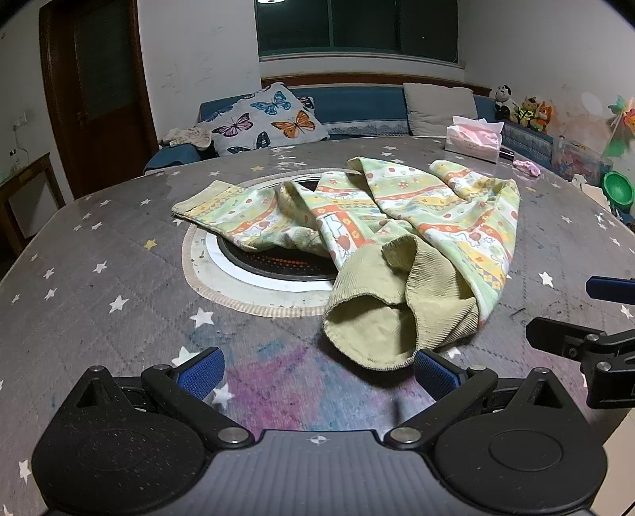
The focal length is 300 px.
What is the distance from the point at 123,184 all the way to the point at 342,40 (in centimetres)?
249.2

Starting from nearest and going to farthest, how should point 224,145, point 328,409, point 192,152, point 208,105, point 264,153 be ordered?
point 328,409, point 264,153, point 192,152, point 224,145, point 208,105

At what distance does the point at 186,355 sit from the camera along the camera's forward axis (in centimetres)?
20.0

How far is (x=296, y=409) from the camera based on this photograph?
0.553 feet

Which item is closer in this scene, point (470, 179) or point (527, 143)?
point (470, 179)

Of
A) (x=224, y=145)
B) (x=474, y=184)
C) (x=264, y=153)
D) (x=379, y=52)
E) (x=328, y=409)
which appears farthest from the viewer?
(x=379, y=52)

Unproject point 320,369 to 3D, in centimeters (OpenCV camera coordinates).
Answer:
(0.0, 5.9, 19.0)

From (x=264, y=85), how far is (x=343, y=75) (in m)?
0.59

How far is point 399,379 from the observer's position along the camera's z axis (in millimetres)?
180

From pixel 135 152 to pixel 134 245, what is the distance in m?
2.01

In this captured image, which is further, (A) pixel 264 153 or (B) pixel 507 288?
(A) pixel 264 153

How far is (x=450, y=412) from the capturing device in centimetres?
6.6

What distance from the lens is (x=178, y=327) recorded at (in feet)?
0.73

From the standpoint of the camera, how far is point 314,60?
6.187ft

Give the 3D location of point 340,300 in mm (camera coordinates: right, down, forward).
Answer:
(13, 13, 189)

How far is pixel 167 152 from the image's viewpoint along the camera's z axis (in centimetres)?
115.8

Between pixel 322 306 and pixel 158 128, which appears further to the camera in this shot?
pixel 158 128

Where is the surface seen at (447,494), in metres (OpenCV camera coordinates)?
(0.023, 0.040, 0.040)

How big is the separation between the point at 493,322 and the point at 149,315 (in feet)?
0.96

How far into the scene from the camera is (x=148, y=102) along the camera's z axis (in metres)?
1.45

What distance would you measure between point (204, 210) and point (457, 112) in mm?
2036

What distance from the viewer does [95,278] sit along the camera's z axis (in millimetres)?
279

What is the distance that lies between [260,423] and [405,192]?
1.076 feet
